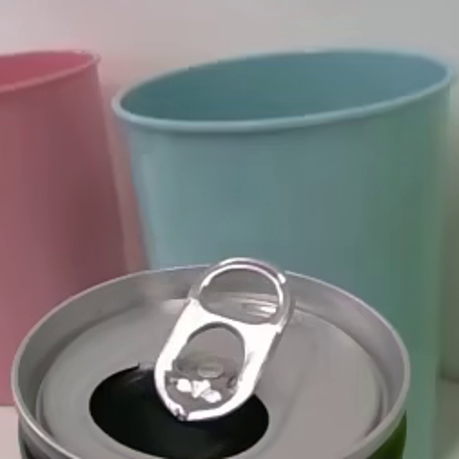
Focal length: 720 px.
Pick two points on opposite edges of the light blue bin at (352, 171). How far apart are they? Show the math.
True size ≈ 14.2 cm
Edge pixels: (148, 251), (440, 264)
Size in the image = √((440 − 148)² + (264 − 251)²) = 292 px
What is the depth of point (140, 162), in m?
0.319
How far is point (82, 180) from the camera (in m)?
0.471
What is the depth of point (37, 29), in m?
0.571
